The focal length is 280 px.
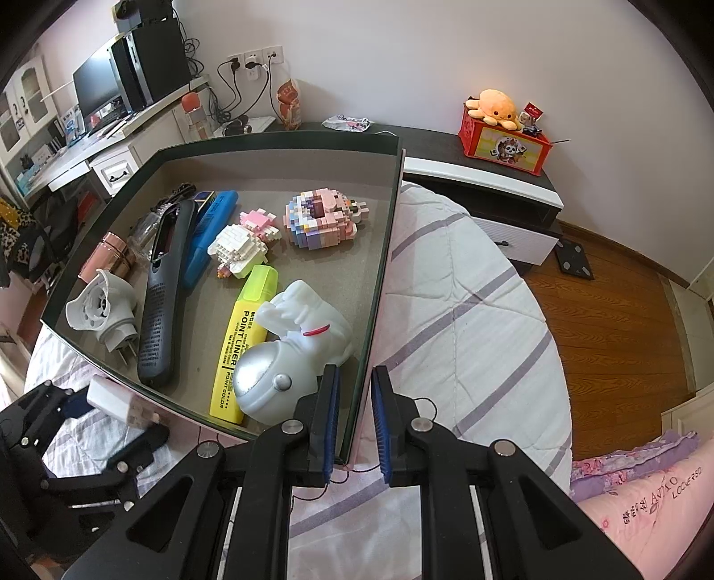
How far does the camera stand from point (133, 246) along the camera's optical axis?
0.19 m

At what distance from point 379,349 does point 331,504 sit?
0.314 feet

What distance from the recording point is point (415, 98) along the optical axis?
833 millimetres

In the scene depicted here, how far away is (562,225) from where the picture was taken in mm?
1152

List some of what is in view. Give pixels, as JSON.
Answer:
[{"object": "box wall", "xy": [378, 286]}]

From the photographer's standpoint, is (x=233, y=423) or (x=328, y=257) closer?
(x=233, y=423)

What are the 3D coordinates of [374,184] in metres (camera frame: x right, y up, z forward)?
(0.021, 0.110, 0.233)

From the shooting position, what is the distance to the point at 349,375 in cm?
15.2

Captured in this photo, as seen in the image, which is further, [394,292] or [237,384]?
[394,292]

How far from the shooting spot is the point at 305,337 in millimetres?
122

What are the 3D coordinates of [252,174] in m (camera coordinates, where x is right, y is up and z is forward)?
(-0.100, 0.133, 0.245)

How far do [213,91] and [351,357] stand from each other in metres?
1.34

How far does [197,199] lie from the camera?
22.2 cm

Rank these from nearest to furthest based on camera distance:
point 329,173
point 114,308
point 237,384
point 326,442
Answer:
point 326,442
point 237,384
point 114,308
point 329,173

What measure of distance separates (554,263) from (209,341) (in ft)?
4.73

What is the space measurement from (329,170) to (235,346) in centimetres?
17.5

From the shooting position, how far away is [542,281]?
1.03 m

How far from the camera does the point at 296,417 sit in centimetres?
8.7
